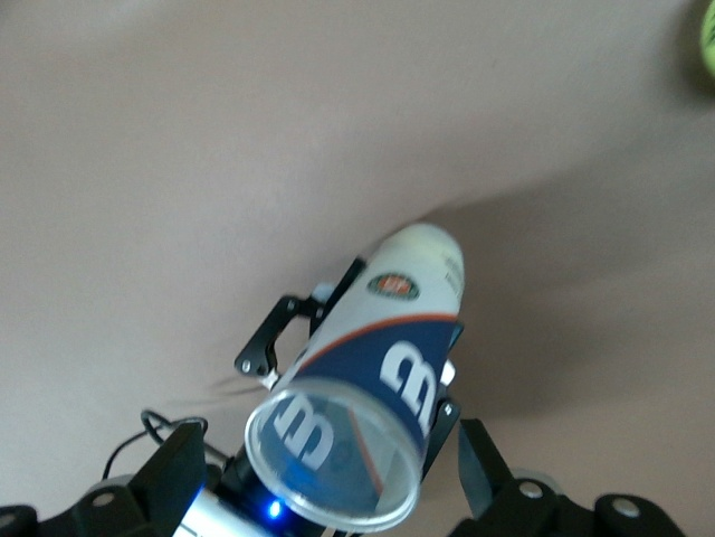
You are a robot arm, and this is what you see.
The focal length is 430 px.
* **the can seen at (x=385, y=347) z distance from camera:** 17.4 centimetres
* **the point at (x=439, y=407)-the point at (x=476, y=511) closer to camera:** The point at (x=476, y=511)
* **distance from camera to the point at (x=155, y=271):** 44.9 centimetres
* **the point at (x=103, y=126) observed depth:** 39.9 centimetres
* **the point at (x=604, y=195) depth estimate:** 28.9 centimetres
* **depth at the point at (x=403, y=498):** 15.5 centimetres
